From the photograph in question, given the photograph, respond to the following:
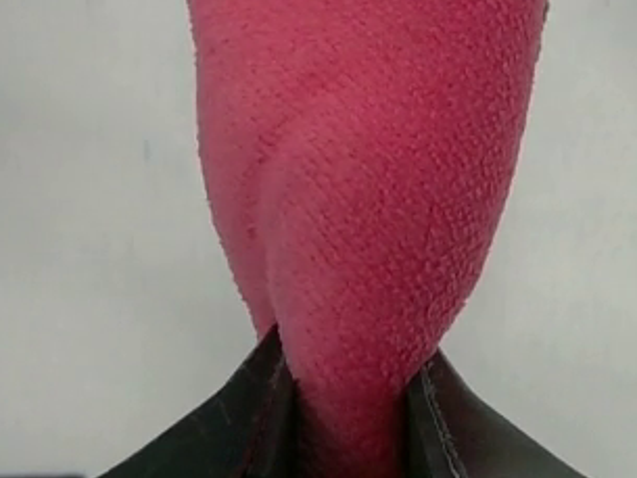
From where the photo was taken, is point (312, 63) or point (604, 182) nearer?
point (312, 63)

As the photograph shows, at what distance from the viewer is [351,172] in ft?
0.372

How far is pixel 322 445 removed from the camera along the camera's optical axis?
116 mm

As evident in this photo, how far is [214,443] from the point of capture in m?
0.091

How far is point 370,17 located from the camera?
11.7 centimetres

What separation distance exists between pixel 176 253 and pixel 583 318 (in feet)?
0.603

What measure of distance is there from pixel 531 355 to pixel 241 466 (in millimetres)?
280

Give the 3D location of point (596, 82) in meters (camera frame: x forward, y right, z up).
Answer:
(0.350, 0.120, 0.068)

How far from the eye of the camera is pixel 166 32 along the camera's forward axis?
15.50 inches

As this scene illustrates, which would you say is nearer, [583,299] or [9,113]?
[583,299]

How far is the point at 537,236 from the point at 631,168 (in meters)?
0.049

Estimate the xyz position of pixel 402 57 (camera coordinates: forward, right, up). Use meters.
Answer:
(0.115, 0.012, 0.026)

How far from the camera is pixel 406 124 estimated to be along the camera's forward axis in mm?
114

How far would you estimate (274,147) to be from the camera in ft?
0.395

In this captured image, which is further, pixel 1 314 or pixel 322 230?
pixel 1 314

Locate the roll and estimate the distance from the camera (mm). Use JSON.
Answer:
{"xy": [364, 63], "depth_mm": 116}

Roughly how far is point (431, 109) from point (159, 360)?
0.947 feet

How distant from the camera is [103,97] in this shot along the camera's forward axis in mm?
397
